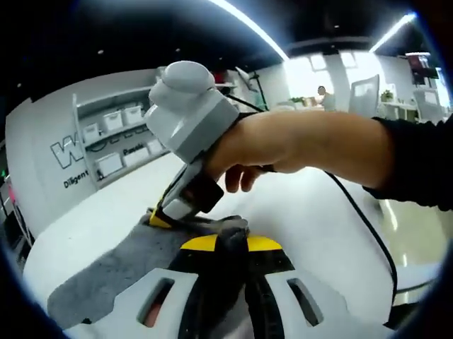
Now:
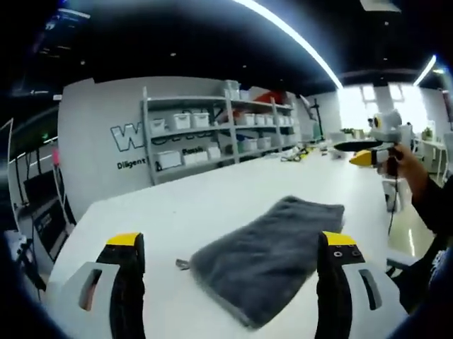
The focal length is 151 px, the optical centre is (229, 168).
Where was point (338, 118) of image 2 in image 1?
[286, 88]
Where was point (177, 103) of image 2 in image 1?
[109, 102]
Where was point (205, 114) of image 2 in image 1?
[137, 108]
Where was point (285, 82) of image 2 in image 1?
[225, 60]
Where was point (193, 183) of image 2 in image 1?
[107, 192]
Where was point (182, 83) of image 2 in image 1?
[115, 80]
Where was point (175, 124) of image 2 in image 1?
[107, 125]
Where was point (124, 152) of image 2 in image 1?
[67, 168]
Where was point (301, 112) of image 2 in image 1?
[243, 88]
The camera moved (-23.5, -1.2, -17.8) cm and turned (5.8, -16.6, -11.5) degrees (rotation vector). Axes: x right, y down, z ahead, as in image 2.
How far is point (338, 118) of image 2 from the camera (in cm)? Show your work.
Match in image 1: (286, 88)
Lens distortion: too large to triangulate
Estimated depth ≈ 426.8 cm
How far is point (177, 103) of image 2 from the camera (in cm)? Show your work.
Match in image 1: (109, 102)
Lens distortion: too large to triangulate
Estimated depth ≈ 253.3 cm
